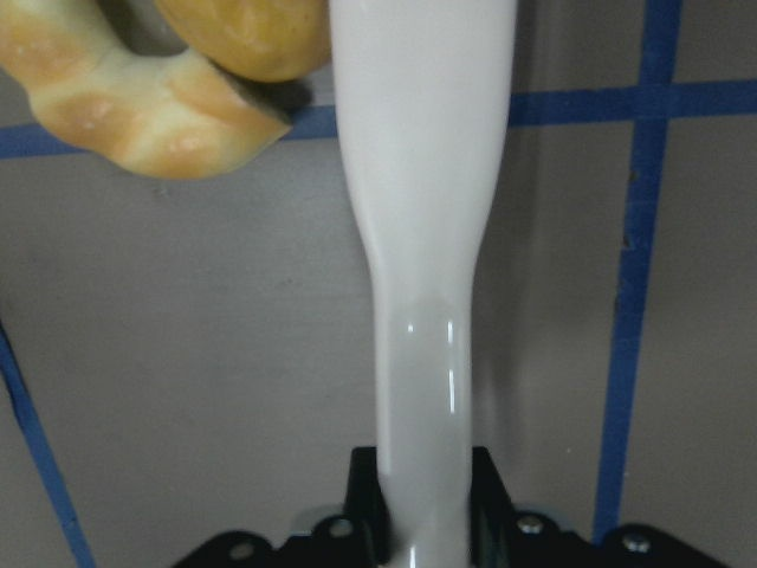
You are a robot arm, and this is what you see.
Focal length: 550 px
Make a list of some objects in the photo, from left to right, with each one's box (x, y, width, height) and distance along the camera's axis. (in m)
- braided bread: [0, 0, 291, 179], 0.156 m
- yellow fruit: [155, 0, 175, 82], 0.139 m

